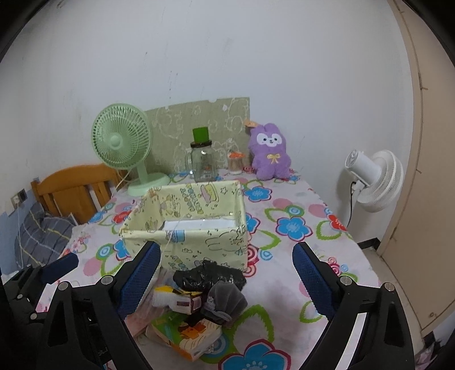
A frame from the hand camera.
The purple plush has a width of 12 cm.
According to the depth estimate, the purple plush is 56 cm from the camera.
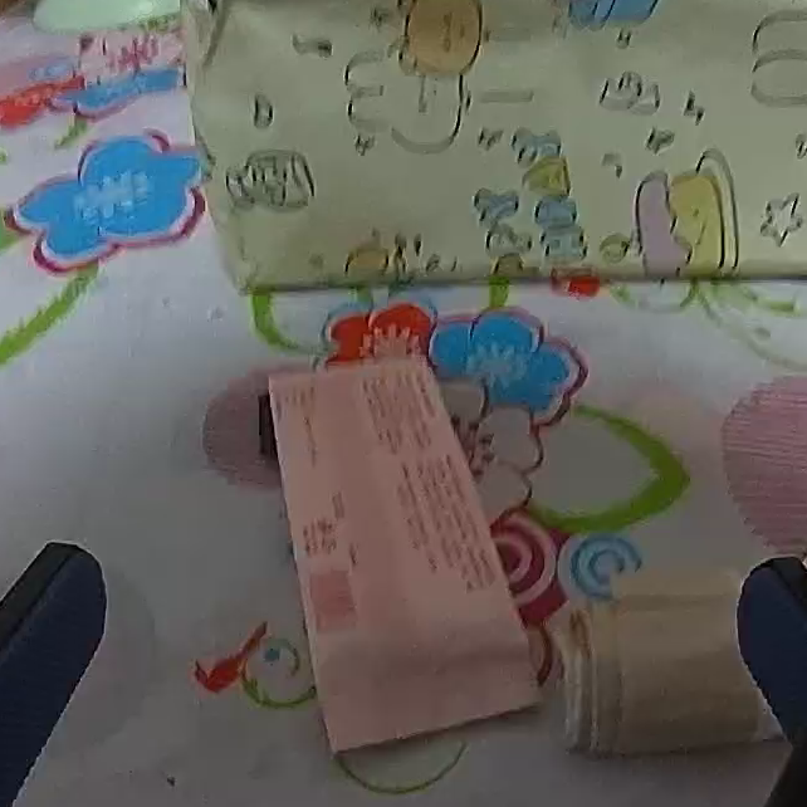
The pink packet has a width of 4 cm.
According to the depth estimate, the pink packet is 15 cm from the camera.
